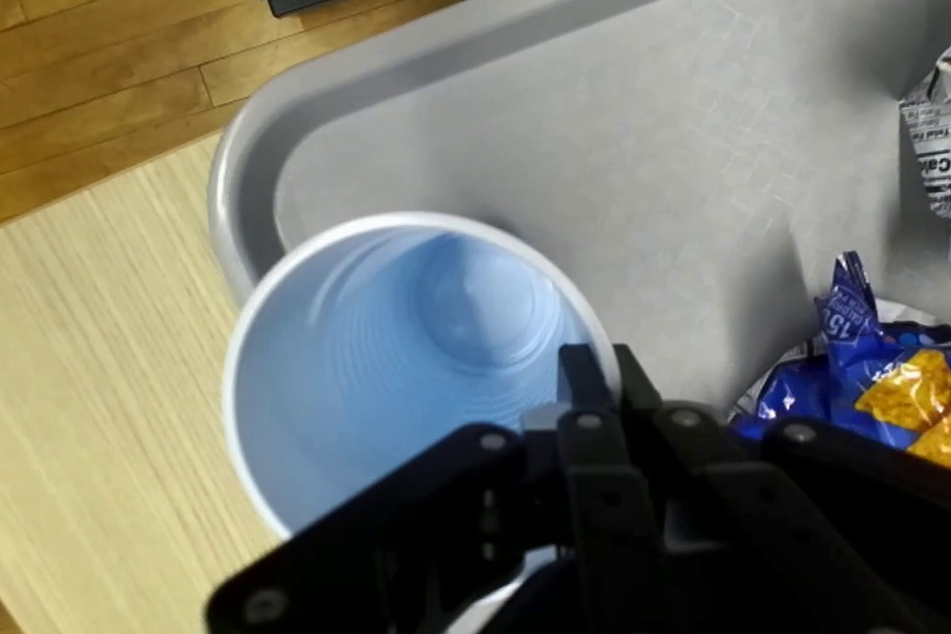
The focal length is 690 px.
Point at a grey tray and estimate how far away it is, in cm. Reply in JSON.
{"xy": [649, 122], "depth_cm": 25.7}
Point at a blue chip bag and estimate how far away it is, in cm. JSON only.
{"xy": [880, 378], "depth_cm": 22.4}
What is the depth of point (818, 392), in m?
0.246
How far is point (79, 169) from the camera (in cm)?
100.4
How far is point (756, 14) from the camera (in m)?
0.247
